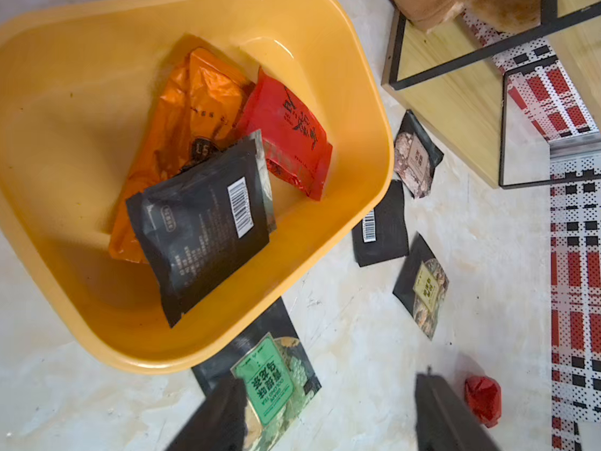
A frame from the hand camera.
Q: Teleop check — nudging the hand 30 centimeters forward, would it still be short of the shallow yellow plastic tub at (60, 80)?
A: No
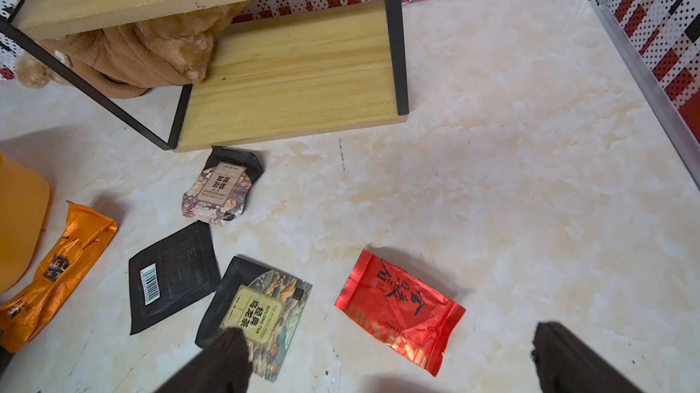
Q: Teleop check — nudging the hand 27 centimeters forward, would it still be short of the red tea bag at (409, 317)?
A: No
